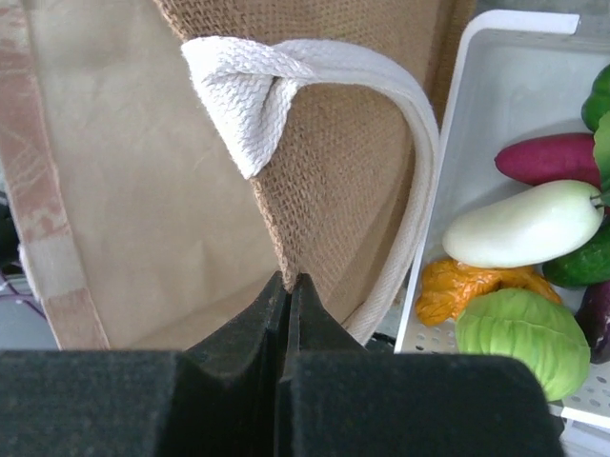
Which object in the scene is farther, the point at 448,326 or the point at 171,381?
the point at 448,326

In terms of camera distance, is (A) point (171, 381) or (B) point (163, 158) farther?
(B) point (163, 158)

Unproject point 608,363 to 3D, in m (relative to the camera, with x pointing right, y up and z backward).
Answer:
(0.284, -0.126, -0.382)

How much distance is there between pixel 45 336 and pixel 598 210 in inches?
28.59

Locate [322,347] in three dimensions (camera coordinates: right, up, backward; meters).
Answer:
(0.003, -0.023, -0.079)

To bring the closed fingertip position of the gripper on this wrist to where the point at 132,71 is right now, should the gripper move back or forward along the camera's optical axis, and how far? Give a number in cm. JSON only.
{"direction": "forward", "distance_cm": 10.9}

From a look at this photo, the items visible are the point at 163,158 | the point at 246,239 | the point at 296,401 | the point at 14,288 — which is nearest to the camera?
the point at 296,401

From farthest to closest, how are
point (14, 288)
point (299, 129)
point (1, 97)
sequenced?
point (14, 288)
point (1, 97)
point (299, 129)

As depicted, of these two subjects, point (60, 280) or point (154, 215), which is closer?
point (60, 280)

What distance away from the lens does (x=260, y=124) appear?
0.360 ft

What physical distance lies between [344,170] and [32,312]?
0.662 m

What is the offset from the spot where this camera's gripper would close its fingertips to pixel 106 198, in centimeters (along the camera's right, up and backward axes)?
(-13.1, 3.9, -13.3)

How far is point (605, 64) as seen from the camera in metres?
0.314

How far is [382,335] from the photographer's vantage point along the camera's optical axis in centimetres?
46.7

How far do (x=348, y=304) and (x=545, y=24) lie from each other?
21.9cm

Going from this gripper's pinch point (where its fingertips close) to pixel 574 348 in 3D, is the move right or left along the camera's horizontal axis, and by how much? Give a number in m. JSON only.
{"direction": "right", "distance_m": 0.204}

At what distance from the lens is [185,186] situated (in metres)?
0.312

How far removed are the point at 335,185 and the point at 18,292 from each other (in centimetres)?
65.0

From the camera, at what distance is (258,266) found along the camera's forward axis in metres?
0.358

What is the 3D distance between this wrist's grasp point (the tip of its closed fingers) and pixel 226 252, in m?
0.202

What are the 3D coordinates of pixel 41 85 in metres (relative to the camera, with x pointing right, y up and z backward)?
(-0.155, 0.085, -0.242)

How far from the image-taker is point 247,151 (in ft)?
0.353

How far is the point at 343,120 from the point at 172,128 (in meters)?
0.188

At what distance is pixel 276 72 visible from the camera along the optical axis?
104mm

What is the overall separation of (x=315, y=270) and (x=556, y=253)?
253 mm

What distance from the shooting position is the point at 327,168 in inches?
5.23

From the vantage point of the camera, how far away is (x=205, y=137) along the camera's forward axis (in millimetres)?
303
